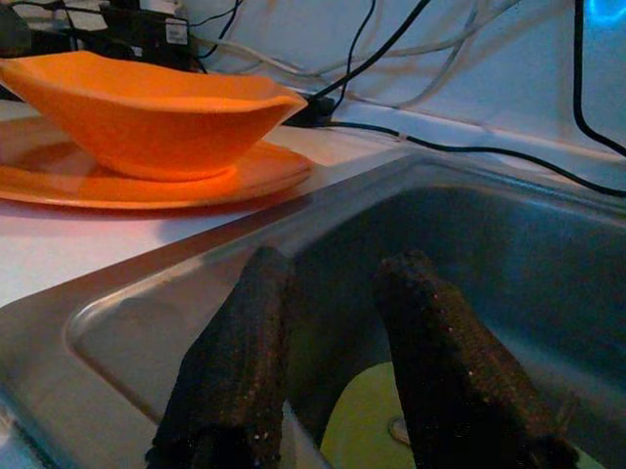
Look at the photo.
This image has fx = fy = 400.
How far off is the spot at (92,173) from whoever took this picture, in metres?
Maybe 0.237 metres.
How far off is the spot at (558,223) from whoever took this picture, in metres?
Maybe 0.352 metres.
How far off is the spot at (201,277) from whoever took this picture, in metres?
Maybe 0.165 metres.
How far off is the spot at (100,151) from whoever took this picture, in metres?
Maybe 0.213 metres.
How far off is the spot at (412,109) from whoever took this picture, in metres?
Maybe 0.493 metres.
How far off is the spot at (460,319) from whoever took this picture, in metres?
Maybe 0.071 metres.
